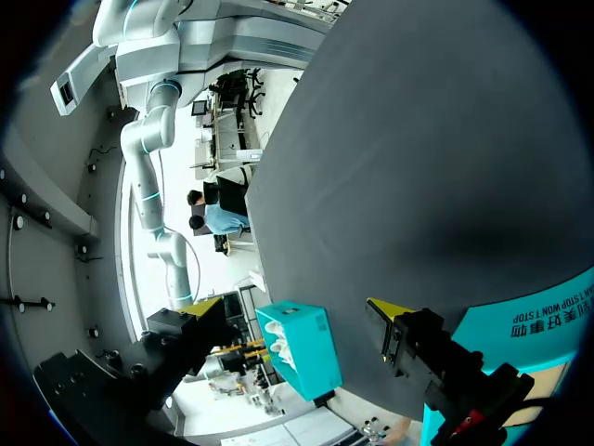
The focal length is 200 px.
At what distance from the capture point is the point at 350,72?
309 mm

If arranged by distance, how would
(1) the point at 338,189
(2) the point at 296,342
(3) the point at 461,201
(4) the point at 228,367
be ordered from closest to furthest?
1. (3) the point at 461,201
2. (1) the point at 338,189
3. (2) the point at 296,342
4. (4) the point at 228,367

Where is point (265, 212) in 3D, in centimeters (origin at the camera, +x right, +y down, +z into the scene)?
(-13.5, -7.1, 89.9)

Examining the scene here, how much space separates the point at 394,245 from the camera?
1.016 ft

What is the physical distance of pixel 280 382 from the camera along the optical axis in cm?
276.4

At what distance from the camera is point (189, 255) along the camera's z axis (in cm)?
291.5

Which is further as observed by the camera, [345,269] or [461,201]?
[345,269]

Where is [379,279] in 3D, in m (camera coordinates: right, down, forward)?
(0.164, 0.100, 0.349)

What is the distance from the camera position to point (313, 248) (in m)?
0.563

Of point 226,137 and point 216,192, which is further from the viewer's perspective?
point 226,137

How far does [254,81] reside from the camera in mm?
2964

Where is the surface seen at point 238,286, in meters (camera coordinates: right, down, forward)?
(-0.849, 0.892, 2.798)

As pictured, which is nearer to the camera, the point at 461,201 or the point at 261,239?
the point at 461,201

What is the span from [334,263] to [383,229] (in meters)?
0.182

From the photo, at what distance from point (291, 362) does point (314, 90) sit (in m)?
0.883

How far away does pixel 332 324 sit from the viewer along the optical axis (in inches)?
20.33

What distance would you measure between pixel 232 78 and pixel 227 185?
285.8 centimetres

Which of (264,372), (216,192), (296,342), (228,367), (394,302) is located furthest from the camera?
(264,372)

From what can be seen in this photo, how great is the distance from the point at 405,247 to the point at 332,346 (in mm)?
404

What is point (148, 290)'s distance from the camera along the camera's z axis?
8.123ft

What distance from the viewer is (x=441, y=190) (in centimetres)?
21.8

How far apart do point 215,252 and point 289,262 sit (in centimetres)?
271.7

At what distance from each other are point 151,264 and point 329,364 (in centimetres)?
329.0
